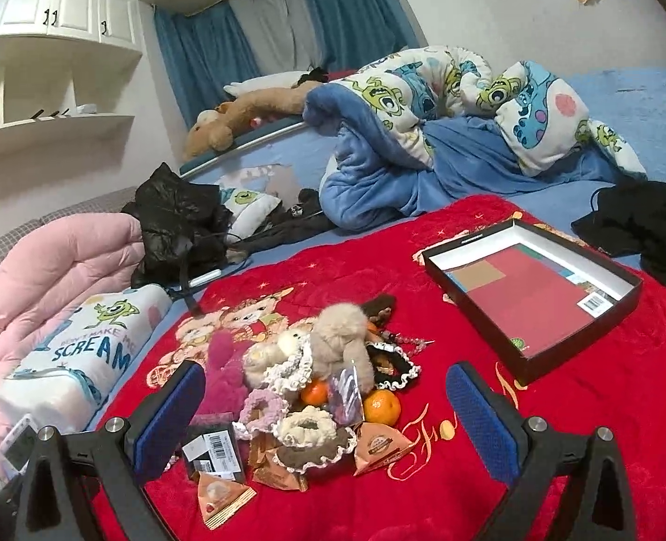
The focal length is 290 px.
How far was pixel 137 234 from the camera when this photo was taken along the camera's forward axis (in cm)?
103.7

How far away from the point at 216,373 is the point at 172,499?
16.2 centimetres

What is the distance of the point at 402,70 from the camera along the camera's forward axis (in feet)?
2.830

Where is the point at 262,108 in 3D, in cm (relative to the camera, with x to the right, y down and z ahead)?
(-33.7, -79.4, 122.0)

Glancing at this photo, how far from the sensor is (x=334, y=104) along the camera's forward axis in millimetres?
819

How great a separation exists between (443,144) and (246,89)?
1.339 meters

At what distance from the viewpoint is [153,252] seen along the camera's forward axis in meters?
0.915

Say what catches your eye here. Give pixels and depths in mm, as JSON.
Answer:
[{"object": "white printed pillow", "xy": [87, 348], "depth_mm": 442}, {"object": "black bag", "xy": [177, 223], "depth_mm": 1005}, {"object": "open black box", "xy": [530, 283], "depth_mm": 337}, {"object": "beige plush", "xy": [340, 340], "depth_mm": 280}, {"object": "snack pack", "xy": [223, 499], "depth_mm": 185}]

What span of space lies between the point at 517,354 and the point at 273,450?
0.782 feet

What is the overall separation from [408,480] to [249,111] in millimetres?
1500

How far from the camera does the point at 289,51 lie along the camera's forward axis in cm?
156.5

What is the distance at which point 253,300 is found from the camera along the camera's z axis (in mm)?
649

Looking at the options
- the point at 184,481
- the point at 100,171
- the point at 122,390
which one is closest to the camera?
the point at 184,481

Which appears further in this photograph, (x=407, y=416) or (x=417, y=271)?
(x=417, y=271)

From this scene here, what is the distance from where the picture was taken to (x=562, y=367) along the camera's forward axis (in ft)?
0.676

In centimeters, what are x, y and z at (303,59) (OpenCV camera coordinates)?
(-19.1, -145.5, 158.2)

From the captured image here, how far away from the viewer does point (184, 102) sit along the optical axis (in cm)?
142.7

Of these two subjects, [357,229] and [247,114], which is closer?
[357,229]
